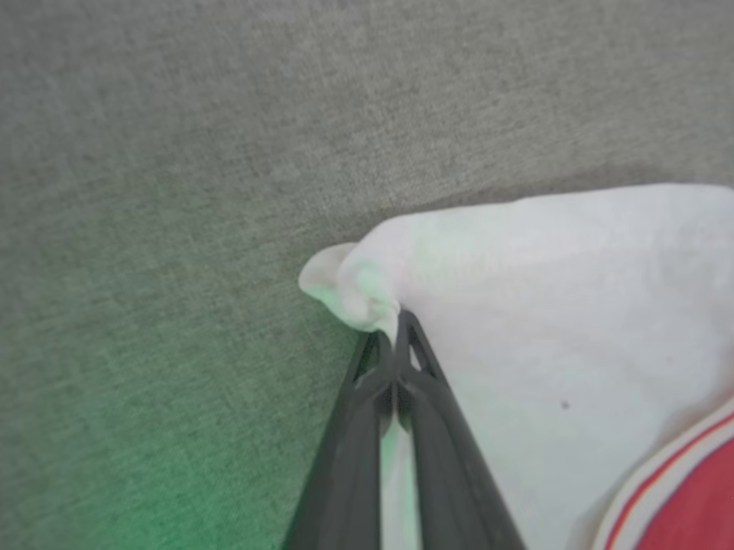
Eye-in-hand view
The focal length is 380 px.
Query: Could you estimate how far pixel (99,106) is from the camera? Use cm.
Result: 9.3 cm
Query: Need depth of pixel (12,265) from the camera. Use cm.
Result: 9.0 cm
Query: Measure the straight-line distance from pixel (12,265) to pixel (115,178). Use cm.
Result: 3.0 cm
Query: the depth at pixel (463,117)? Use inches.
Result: 4.5 in
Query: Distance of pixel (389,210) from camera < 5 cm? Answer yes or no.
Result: no
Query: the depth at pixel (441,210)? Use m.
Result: 0.111 m
